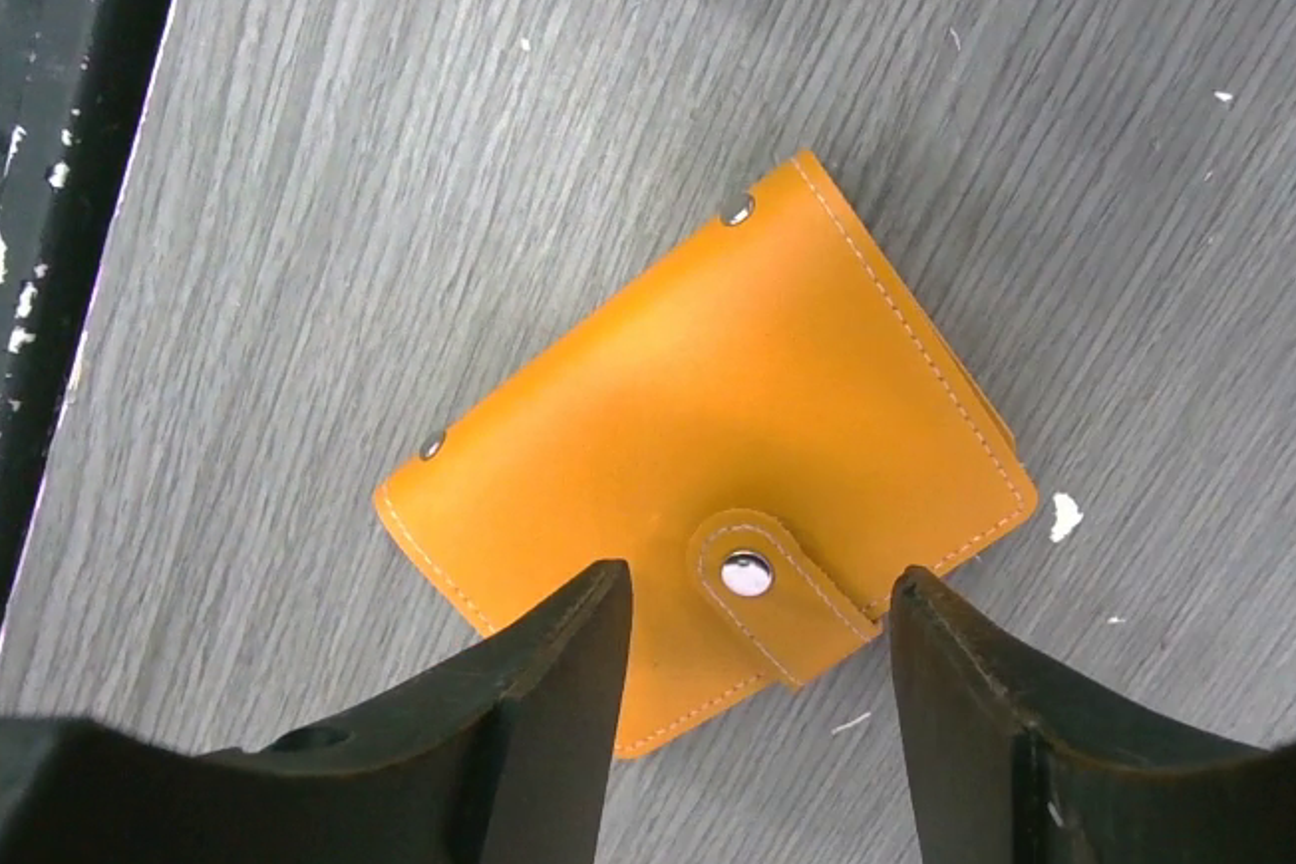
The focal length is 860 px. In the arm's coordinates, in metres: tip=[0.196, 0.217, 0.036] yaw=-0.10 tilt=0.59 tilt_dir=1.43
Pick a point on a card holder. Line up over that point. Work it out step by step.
Card holder: pixel (748, 439)
Spot straight below the gripper: (753, 570)
Error right in the image ~ 0.000 m
Error up in the image ~ 0.024 m
Image right, in the arm's axes = (cos(yaw), sin(yaw)) = (cos(-0.10), sin(-0.10)) = (0.995, -0.100)
Image up, in the arm's axes = (-sin(yaw), cos(yaw)) = (0.100, 0.995)
Move = error right * image right + error up * image up = 0.000 * (0.995, -0.100) + 0.024 * (0.100, 0.995) = (0.002, 0.024) m
Target = tip + move = (0.196, 0.217) + (0.002, 0.024) = (0.198, 0.241) m
Length of the move = sqrt(0.002**2 + 0.024**2) = 0.024 m
Lined up before moving (within 0.02 m)? 0.024 >= 0.02, so no
